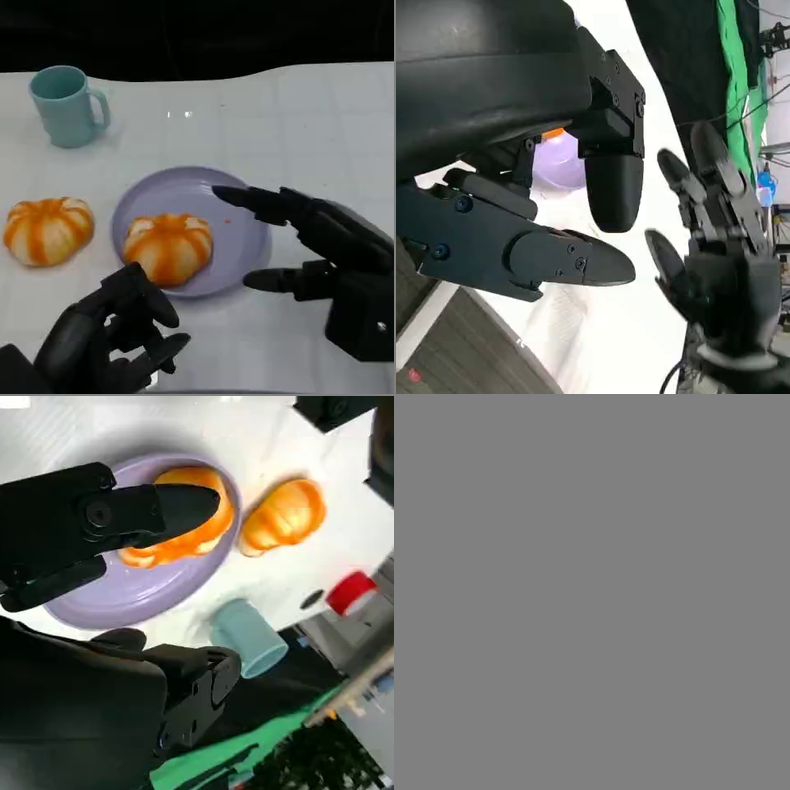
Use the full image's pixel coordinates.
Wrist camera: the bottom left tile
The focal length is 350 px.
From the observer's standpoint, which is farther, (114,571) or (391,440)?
(114,571)

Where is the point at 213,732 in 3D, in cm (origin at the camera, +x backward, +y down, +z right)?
(-82.6, 33.1, 3.8)

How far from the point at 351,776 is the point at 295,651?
9.726 ft

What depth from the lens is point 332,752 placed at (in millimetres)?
3323

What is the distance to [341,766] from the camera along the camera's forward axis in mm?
3320

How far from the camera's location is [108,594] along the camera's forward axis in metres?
0.33

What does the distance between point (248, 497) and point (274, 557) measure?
14.8 cm

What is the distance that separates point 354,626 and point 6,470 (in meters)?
2.11

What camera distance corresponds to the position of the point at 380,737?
7.145ft

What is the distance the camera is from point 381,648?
1948 mm

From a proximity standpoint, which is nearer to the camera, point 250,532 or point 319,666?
point 250,532

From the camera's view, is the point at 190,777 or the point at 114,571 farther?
the point at 190,777

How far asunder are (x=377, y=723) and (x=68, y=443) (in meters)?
2.45

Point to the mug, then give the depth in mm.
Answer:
[247,638], 498 mm

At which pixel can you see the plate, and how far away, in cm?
(119, 603), 35.1 cm

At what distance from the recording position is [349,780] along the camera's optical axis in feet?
11.06

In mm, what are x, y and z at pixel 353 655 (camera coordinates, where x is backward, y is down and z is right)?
(-2048, 360, 895)

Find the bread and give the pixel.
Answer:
(181, 543)

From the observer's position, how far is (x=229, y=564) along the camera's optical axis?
0.44 m

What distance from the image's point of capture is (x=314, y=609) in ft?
2.49
